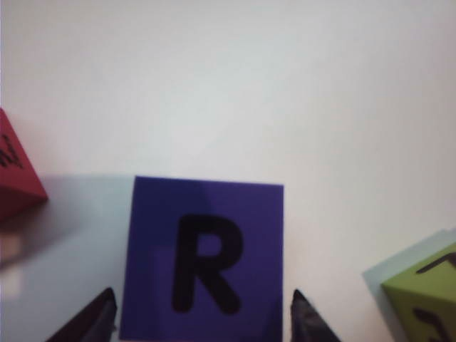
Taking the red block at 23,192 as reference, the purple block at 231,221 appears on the right side in the photo.
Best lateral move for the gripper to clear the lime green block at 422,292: left.
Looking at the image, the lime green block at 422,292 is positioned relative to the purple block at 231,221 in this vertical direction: down.
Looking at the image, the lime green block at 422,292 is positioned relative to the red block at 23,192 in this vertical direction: down.
